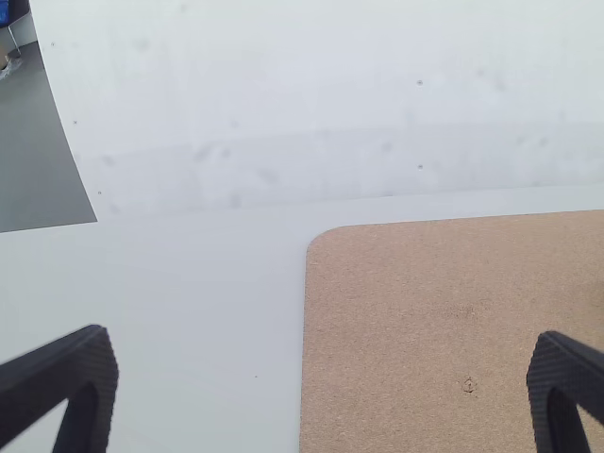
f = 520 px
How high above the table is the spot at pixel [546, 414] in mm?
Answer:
Relative to the table, the height of the spot at pixel [546, 414] is 232mm.
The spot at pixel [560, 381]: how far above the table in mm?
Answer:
Measured up from the table, the spot at pixel [560, 381] is at 240mm.
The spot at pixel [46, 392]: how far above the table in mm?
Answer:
Relative to the table, the height of the spot at pixel [46, 392] is 260mm.
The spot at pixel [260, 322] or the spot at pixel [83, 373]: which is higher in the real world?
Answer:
Of the spot at pixel [260, 322] and the spot at pixel [83, 373], the spot at pixel [83, 373] is higher.
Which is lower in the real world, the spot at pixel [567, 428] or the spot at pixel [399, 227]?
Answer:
The one that's lower is the spot at pixel [399, 227].
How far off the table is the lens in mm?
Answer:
The camera is 320mm above the table.
